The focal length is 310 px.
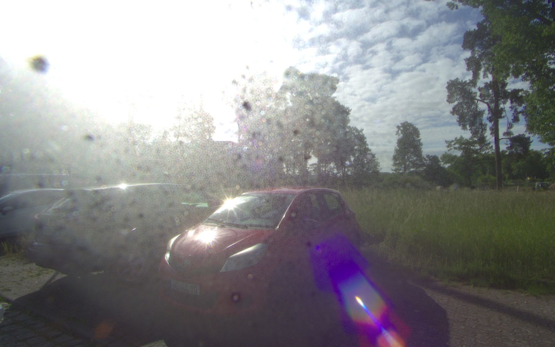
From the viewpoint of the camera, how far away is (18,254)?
7280 millimetres

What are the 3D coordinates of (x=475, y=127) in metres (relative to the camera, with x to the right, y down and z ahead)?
(25.23, -5.62, 39.86)

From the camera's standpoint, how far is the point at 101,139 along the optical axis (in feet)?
213

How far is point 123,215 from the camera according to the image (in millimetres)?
4873

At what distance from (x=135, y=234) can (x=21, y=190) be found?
6959mm

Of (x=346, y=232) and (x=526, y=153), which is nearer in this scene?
(x=346, y=232)

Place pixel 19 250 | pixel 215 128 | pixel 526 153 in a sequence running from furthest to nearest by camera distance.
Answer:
pixel 215 128, pixel 526 153, pixel 19 250

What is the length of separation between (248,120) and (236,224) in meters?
49.0

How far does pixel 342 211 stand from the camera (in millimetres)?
5413

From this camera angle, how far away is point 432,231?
6.42m

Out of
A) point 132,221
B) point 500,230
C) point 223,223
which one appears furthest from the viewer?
point 500,230

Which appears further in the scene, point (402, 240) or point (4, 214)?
point (4, 214)

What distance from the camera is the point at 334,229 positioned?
4948 mm

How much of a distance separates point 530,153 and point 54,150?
2237 inches

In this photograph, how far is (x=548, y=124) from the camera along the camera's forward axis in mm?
22579

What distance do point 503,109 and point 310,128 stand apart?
27.6 metres

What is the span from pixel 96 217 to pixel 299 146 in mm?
57985

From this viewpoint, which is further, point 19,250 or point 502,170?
point 502,170

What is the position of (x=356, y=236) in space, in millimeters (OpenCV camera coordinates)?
(1498, 1147, 5916)

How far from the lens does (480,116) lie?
3925 cm

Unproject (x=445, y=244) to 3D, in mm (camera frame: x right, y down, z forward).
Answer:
(3217, 1305, 5916)

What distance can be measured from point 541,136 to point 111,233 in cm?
2904

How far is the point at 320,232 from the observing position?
4.53m
